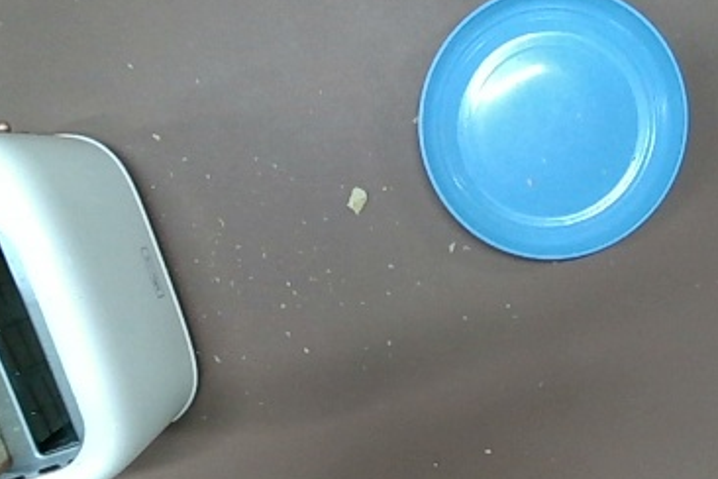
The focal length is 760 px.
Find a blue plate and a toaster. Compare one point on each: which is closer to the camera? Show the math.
Blue plate: at (554, 103), depth ≈ 56.7 cm
Toaster: at (30, 228), depth ≈ 41.9 cm
Depths: 41.9 < 56.7
Answer: toaster
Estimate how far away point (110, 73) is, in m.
0.563
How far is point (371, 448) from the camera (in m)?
0.610
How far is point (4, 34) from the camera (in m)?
0.556
